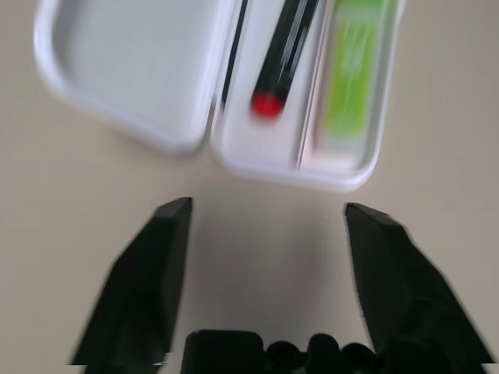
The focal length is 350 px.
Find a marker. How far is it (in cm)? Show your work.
Pixel: (271, 92)
Endpoints: (271, 45), (300, 55)
Size in pixels = √((300 - 271)² + (55 - 45)²) = 31 px
Actual size ≈ 1.7 cm
Depth = focal length × actual size / size in pixels = 350 × 1.7 / 31 = 19.2 cm
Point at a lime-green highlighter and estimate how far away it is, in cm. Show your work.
Pixel: (359, 11)
Endpoints: (327, 64), (376, 71)
Size in pixels = √((376 - 327)² + (71 - 64)²) = 49 px
Actual size ≈ 2.6 cm
Depth = focal length × actual size / size in pixels = 350 × 2.6 / 49 = 18.6 cm
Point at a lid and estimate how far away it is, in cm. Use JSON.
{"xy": [156, 31], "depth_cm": 16.0}
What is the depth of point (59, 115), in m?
0.210
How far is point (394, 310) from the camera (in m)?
0.087
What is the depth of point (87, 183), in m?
0.200
